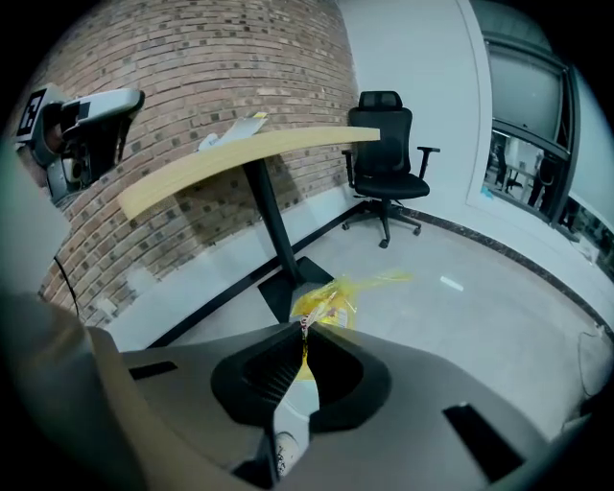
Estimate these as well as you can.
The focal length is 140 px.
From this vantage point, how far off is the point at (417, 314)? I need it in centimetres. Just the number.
60.0

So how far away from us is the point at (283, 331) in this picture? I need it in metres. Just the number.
0.092

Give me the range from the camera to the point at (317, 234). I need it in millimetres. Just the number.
1216

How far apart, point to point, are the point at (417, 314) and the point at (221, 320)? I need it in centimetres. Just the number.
109.6

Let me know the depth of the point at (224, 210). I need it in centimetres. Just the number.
69.9

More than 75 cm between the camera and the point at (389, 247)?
yes

